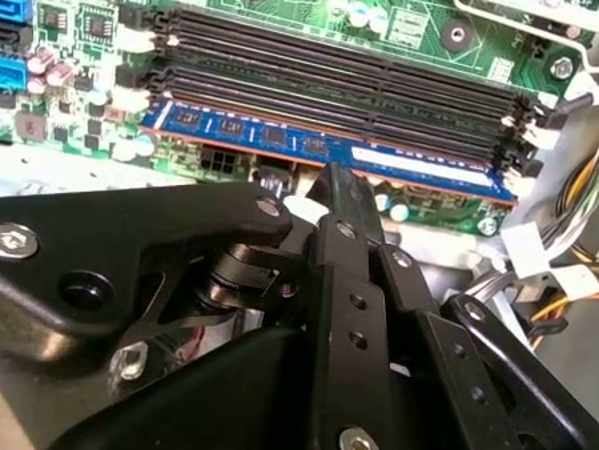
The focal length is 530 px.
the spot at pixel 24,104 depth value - 20.3 centimetres
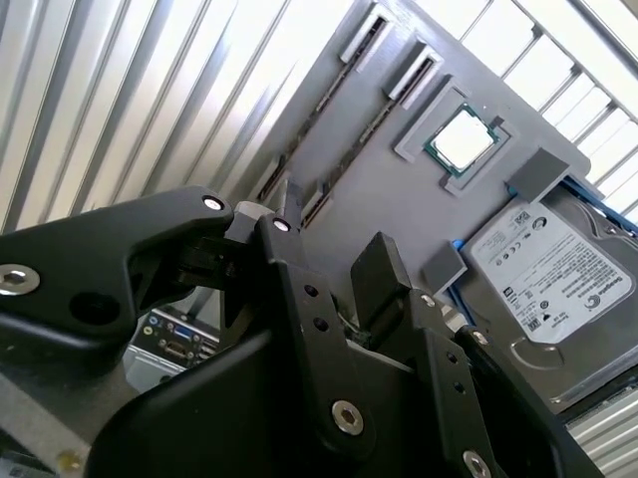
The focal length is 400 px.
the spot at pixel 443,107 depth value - 25.3 centimetres
